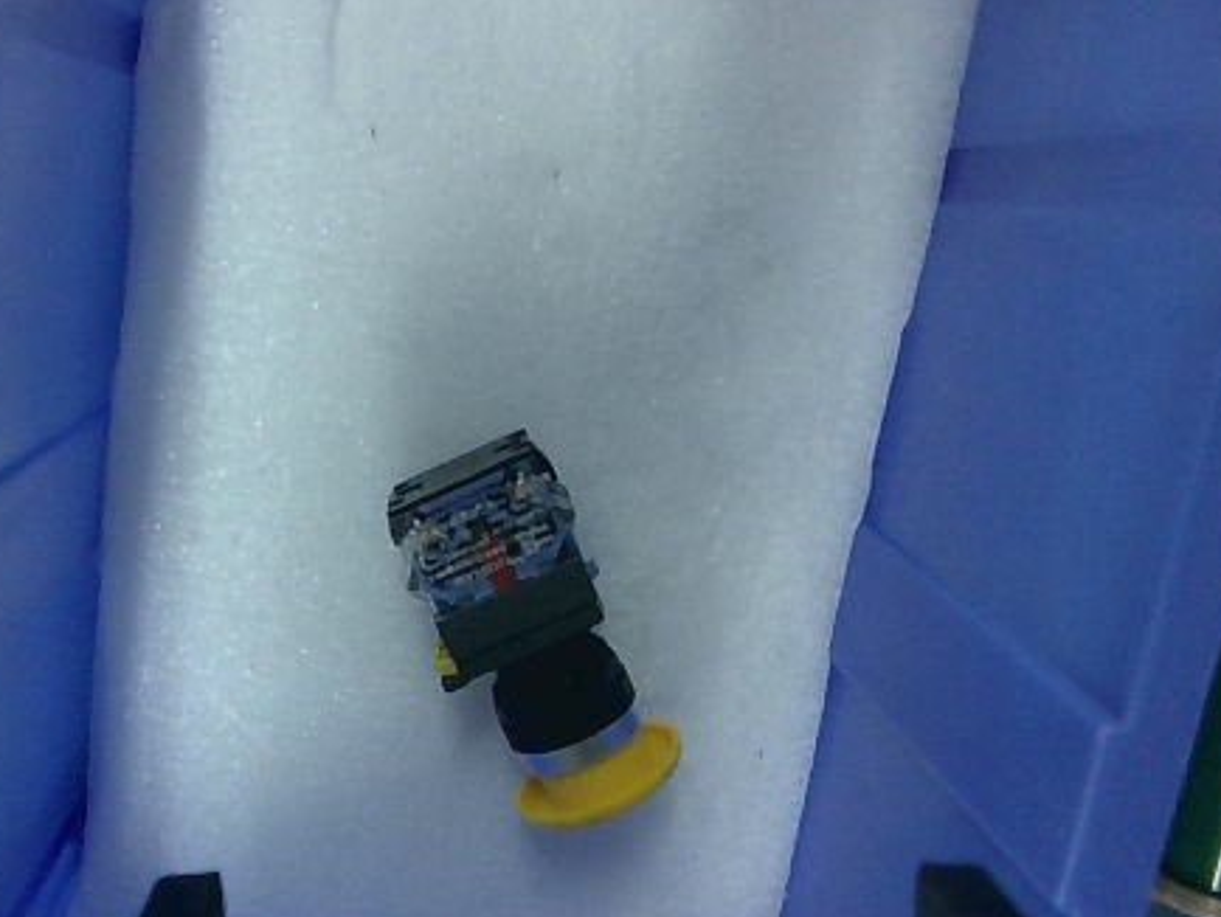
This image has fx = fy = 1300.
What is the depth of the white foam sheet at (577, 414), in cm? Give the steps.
True size ≈ 16.6 cm
Endpoints: (124, 337), (867, 464)
Size in pixels = √((867 - 124)² + (464 - 337)²) = 754 px
Distance from the camera = focal length · true size / size in pixels = 1300 · 16.6 / 754 = 28.6 cm
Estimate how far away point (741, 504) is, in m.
0.29
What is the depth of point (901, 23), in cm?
27.3
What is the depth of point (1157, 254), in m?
0.20
